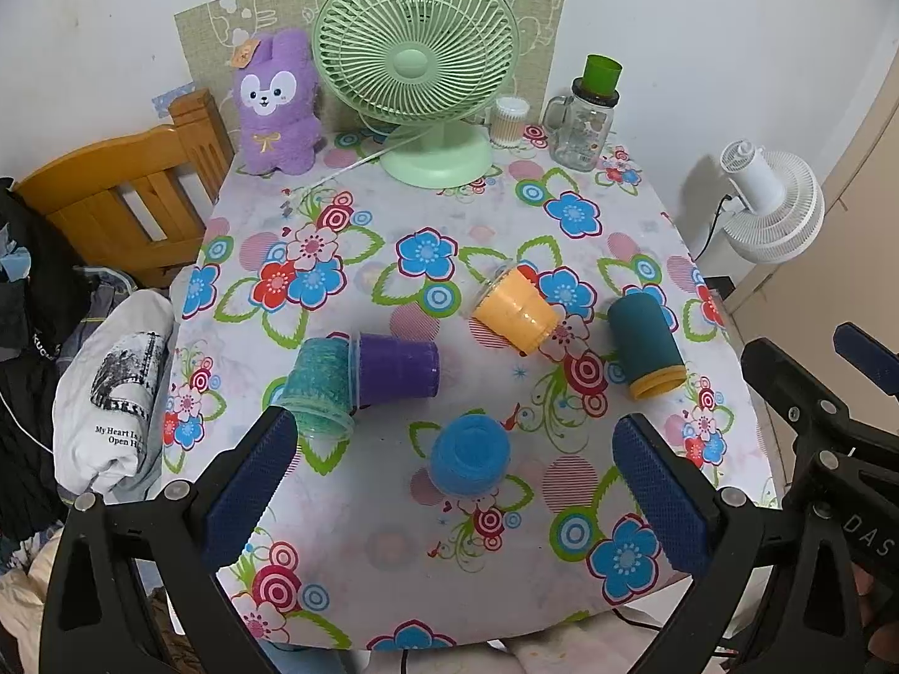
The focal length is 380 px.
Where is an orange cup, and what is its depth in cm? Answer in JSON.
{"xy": [513, 310], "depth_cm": 36.1}
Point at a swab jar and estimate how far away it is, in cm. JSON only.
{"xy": [508, 120], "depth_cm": 54.8}
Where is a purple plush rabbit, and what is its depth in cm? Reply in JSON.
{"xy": [274, 108], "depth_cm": 44.7}
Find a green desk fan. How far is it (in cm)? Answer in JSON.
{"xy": [414, 61], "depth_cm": 32.1}
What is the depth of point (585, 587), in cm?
26.8
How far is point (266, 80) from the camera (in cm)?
42.7
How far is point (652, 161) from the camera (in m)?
0.75
